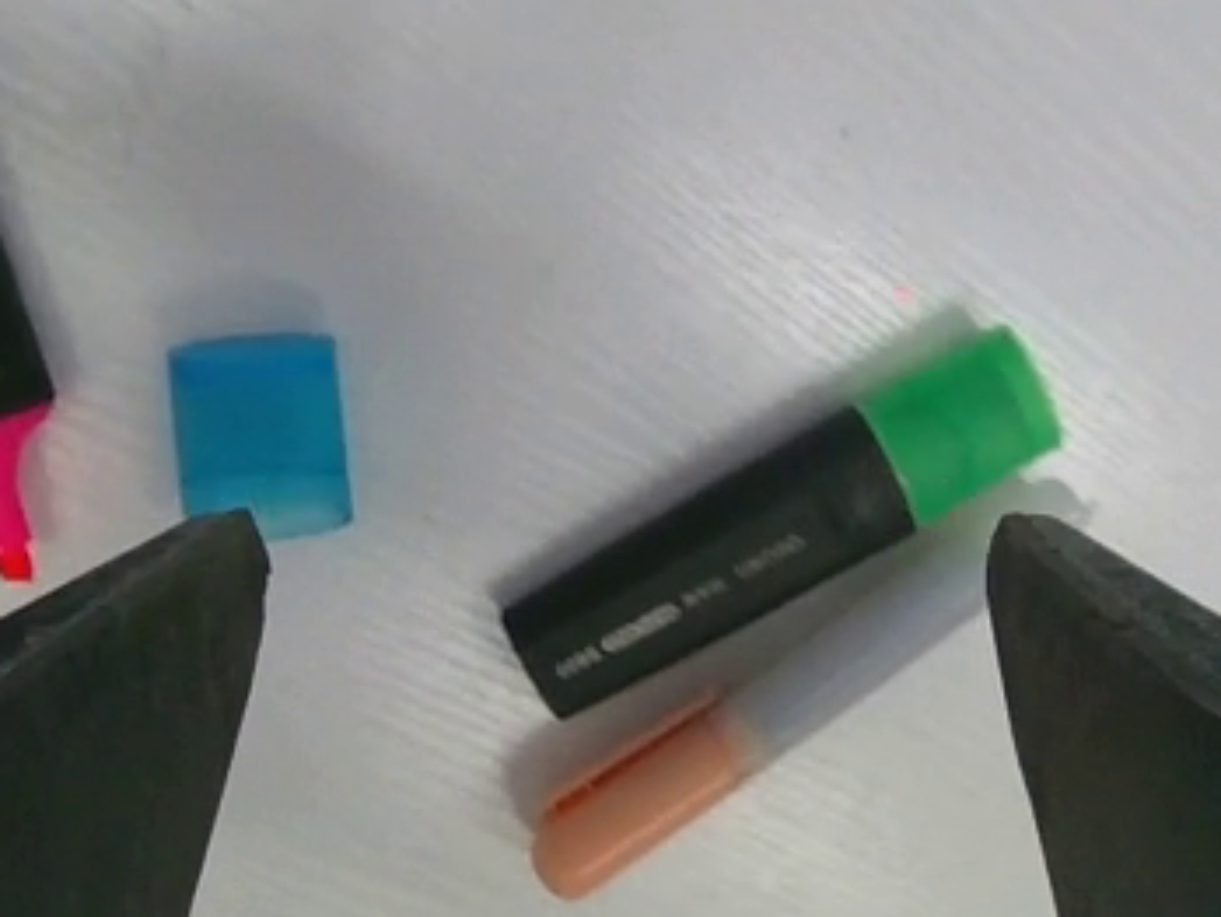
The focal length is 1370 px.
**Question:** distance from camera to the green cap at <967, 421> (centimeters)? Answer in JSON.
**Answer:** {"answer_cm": 24.1}

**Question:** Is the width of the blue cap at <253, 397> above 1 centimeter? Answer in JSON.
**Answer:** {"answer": true}

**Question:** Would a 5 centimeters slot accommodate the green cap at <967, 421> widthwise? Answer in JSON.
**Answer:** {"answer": true}

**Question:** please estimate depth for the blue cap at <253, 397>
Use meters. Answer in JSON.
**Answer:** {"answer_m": 0.210}

